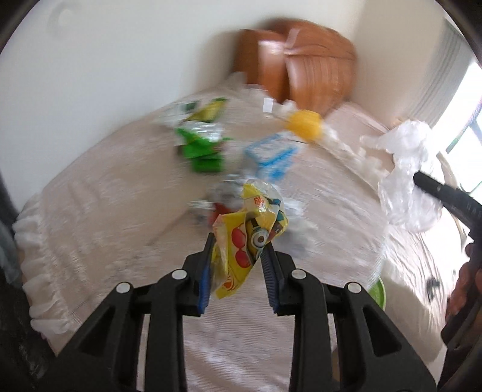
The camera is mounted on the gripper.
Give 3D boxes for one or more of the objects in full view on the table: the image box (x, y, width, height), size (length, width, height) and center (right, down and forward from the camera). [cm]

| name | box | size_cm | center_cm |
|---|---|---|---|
| blue and white package | [243, 133, 56, 49] | [9.1, 4.9, 6.2] | [4.3, -4.9, 28.7] |

